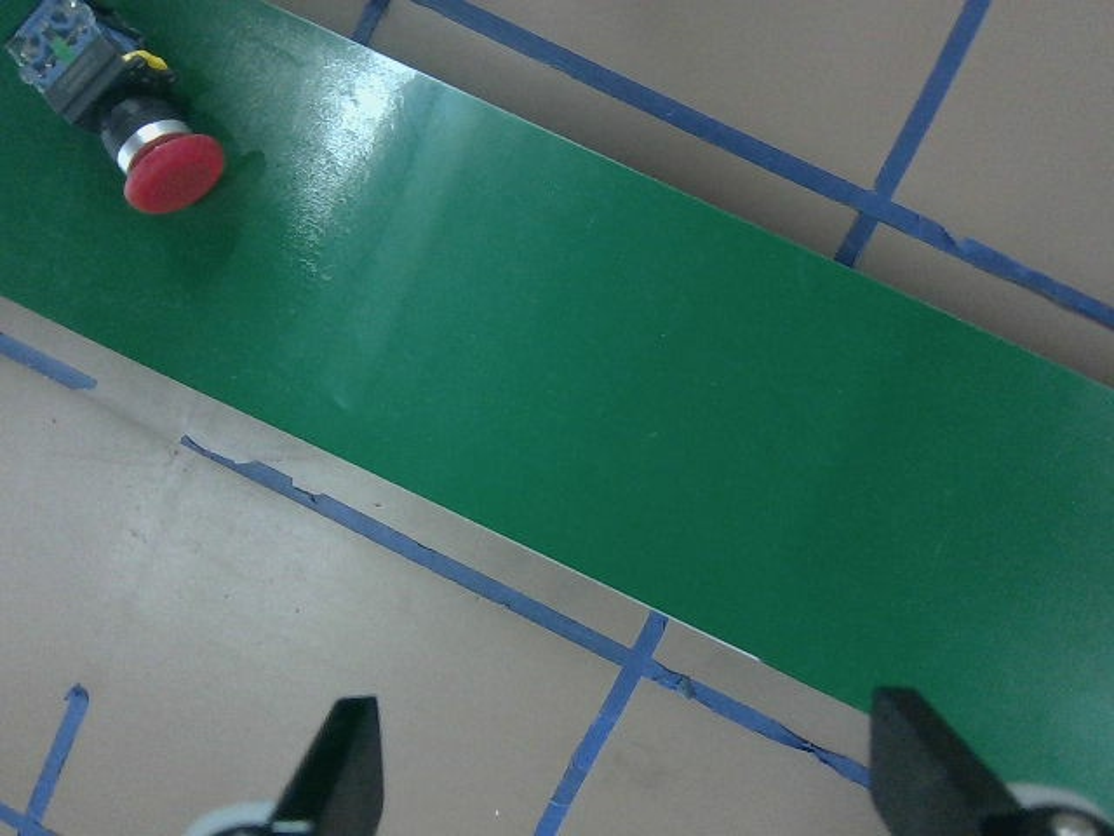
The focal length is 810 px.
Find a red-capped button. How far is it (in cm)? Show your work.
Location: (180, 169)
Endpoints: (128, 197), (221, 151)
Apparent span = sqrt((221 - 128)^2 + (197 - 151)^2) = 104 px
Actual span ≈ 3.8 cm
Depth = focal length * actual span / apparent span = 810 * 3.8 / 104 = 29.6 cm
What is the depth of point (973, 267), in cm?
36.0
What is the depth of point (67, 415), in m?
0.409
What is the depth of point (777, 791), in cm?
39.6
